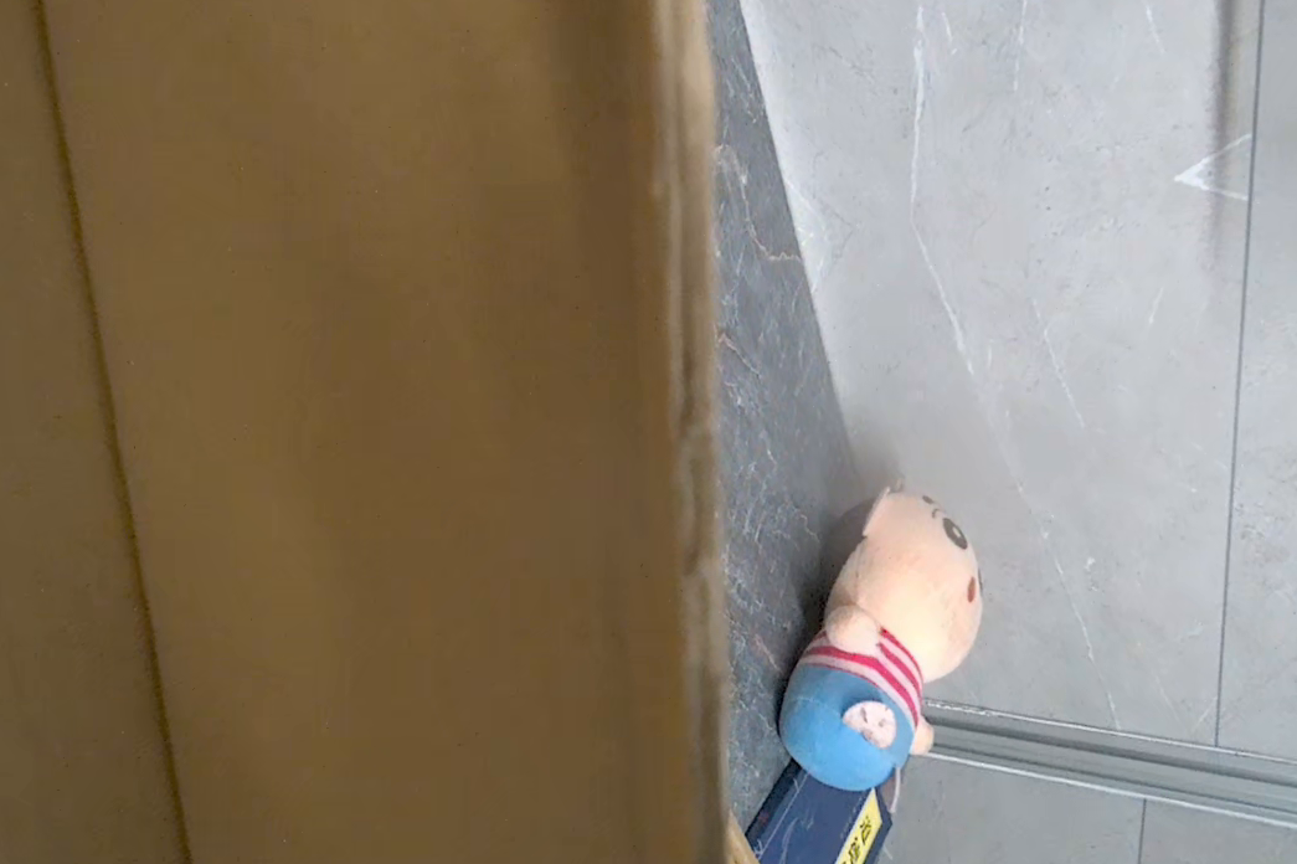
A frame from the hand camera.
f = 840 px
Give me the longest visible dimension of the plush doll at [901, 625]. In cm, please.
15.8 centimeters.
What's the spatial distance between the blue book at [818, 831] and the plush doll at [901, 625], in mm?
137 millimeters.
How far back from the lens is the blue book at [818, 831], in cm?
51.5 centimeters.
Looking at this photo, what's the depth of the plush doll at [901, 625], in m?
0.471 meters.
